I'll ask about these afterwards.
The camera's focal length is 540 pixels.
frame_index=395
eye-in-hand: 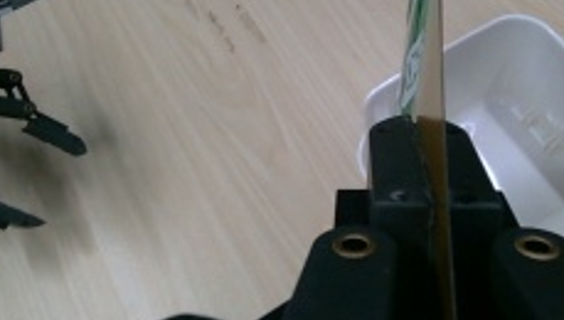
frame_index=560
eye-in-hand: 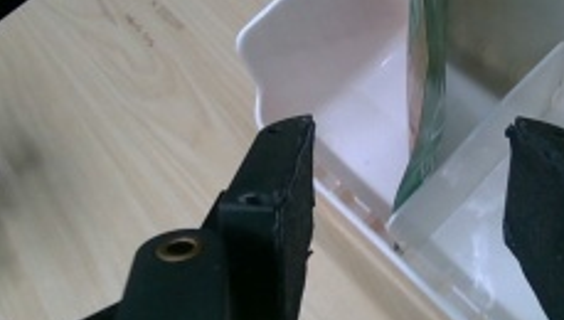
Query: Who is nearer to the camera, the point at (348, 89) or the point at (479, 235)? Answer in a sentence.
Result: Comparing the point at (348, 89) and the point at (479, 235), the smaller distance from the camera belongs to the point at (479, 235).
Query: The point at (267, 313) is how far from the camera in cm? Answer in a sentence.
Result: In this image, the depth of the point at (267, 313) is roughly 7.6 centimetres.
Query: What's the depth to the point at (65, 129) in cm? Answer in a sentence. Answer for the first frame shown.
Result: Judging by eye, the point at (65, 129) is 40.4 centimetres from the camera.
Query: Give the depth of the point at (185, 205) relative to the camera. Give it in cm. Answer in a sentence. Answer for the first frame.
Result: Measured from the camera, the point at (185, 205) is 40.9 centimetres away.
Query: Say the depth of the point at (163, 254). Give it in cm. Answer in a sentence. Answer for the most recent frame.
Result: The distance from the camera to the point at (163, 254) is 7.1 centimetres.
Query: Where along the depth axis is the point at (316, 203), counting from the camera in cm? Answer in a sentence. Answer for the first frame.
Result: The estimated depth of the point at (316, 203) from the camera is 38.8 centimetres.
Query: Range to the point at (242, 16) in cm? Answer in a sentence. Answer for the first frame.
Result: The picture puts the point at (242, 16) at a depth of 47.0 centimetres.
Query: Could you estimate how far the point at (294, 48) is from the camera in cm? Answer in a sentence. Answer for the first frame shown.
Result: In camera coordinates, the point at (294, 48) has a depth of 44.6 centimetres.
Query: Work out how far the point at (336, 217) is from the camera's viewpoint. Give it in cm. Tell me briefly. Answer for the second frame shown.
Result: The point at (336, 217) is at a depth of 31.4 centimetres.
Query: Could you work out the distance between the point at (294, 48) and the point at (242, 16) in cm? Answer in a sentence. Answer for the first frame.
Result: From the point at (294, 48) to the point at (242, 16) it is 6.0 centimetres.
